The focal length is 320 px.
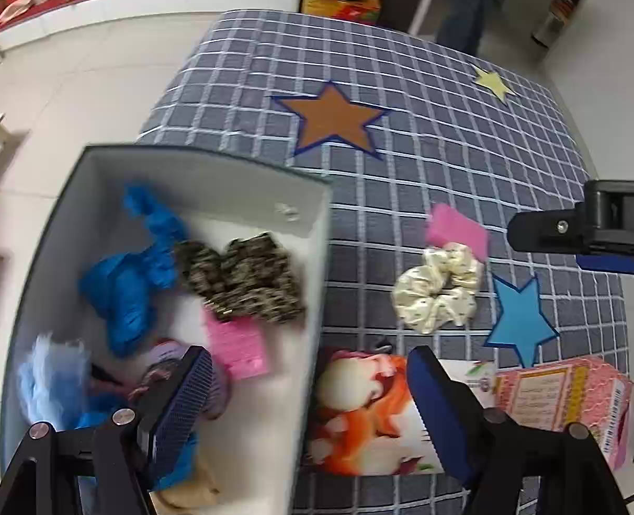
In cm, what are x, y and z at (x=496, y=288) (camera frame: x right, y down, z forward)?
(20.6, 3.4, 32.7)

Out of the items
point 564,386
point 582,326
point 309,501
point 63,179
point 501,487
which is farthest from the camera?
point 63,179

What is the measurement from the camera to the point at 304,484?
0.224 metres

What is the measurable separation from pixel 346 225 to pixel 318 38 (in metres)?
0.364

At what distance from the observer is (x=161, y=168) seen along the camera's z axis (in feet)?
0.764

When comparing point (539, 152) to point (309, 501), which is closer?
point (309, 501)

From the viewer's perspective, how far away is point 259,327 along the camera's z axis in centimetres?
25.2

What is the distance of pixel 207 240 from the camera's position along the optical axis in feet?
0.943

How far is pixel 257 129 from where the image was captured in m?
0.352

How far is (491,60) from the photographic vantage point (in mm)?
1651

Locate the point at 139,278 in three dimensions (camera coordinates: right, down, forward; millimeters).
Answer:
(-142, 16, 230)

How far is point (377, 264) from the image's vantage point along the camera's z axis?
31.4 centimetres

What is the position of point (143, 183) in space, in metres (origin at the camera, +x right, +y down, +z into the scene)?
(-0.154, -0.067, 0.251)

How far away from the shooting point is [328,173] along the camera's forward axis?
1.133 ft

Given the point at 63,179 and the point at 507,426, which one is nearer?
the point at 507,426

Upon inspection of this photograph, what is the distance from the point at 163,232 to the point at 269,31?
411 millimetres

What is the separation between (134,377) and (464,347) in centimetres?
31.5

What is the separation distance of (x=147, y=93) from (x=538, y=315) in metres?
1.425

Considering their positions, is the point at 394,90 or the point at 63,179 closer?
the point at 394,90

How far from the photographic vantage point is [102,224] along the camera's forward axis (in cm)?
25.3

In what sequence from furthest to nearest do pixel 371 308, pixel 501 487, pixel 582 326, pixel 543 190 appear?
pixel 543 190 → pixel 582 326 → pixel 371 308 → pixel 501 487

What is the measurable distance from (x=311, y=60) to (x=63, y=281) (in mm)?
437

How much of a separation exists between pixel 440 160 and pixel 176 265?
0.334 meters
